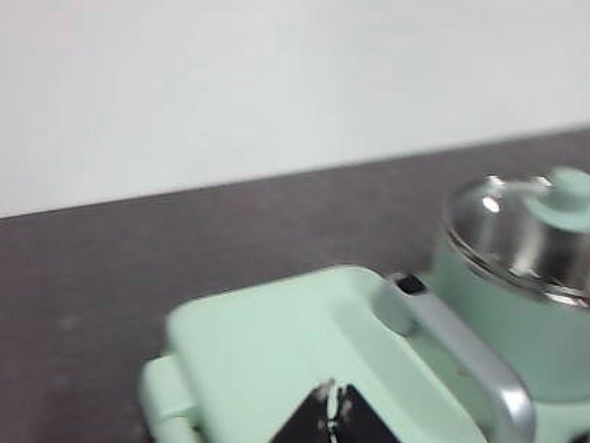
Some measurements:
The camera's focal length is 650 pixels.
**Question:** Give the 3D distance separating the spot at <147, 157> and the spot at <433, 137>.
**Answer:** 15.5 inches

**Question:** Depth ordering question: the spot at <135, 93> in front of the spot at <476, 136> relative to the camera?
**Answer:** yes

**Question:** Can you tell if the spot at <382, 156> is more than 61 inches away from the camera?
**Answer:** no

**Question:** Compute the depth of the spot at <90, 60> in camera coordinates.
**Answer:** 26.2 inches

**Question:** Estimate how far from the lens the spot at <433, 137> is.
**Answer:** 35.5 inches

